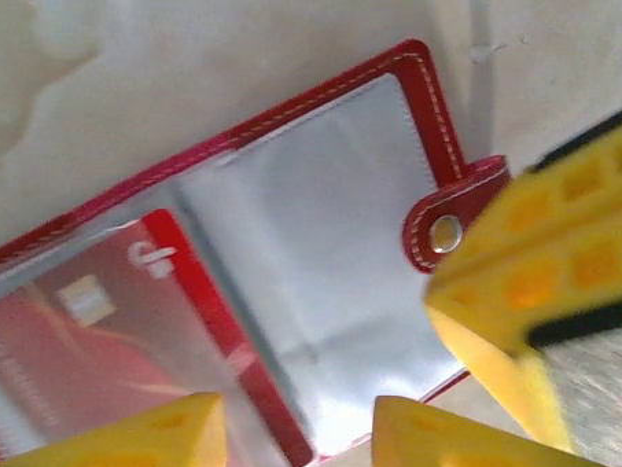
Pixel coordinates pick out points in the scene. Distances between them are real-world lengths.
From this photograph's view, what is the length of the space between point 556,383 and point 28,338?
0.366 feet

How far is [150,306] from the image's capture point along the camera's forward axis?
0.130m

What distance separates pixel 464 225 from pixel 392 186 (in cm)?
2.4

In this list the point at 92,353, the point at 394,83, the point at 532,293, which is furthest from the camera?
the point at 394,83

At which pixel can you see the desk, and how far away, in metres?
(140,2), 0.123 metres

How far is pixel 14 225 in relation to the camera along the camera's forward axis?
0.412ft

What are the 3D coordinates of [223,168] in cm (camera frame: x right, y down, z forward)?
(-2.3, -1.7, 13.9)

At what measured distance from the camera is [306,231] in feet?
0.489

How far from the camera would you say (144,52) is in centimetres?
12.6

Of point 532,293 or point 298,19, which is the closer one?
point 532,293

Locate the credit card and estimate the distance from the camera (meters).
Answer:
[85, 330], 0.127 meters

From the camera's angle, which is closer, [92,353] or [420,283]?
[92,353]

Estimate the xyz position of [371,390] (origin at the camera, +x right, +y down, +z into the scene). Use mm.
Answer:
(18, 47, 163)

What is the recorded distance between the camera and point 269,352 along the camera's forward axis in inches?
5.81

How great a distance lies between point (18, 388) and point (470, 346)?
10.4 cm

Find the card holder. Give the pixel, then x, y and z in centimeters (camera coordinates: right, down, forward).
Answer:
[304,235], at (-0.2, 0.1, 14.9)

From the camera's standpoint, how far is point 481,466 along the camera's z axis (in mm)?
72

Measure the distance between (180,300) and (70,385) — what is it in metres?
0.033

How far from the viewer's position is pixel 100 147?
128 millimetres

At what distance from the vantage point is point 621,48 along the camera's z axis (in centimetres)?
17.3
